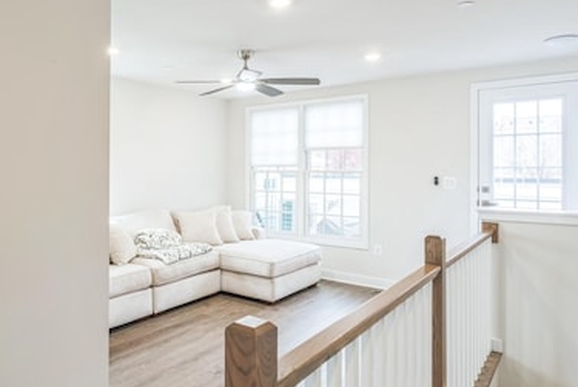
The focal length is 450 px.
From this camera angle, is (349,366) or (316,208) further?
(316,208)

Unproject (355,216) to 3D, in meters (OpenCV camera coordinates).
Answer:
(0.79, 0.28, 6.00)

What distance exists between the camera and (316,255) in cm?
562

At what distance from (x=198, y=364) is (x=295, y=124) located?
3.83 meters

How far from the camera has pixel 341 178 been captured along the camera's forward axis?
606 centimetres

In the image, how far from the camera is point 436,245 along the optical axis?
2113 mm

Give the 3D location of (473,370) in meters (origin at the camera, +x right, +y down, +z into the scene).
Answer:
(1.12, 1.10, 3.15)

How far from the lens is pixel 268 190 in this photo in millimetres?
6593

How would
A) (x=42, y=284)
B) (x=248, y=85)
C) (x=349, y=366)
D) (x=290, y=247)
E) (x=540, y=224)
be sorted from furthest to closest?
1. (x=290, y=247)
2. (x=248, y=85)
3. (x=540, y=224)
4. (x=42, y=284)
5. (x=349, y=366)

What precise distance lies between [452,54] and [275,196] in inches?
117

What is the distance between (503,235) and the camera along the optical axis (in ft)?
12.2

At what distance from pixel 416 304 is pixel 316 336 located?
812 mm

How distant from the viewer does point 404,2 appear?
3057 mm

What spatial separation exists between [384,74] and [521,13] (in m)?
2.02

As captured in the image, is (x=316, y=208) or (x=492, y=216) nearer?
(x=492, y=216)

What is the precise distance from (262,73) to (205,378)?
128 inches

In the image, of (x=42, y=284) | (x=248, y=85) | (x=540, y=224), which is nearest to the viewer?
(x=42, y=284)

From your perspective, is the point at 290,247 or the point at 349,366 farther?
the point at 290,247

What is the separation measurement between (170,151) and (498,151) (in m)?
3.74

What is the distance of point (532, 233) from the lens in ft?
11.9

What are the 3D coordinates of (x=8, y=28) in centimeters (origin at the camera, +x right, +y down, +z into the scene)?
(-101, -59, 146)

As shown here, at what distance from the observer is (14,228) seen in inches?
59.6

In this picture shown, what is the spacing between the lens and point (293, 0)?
2929 mm
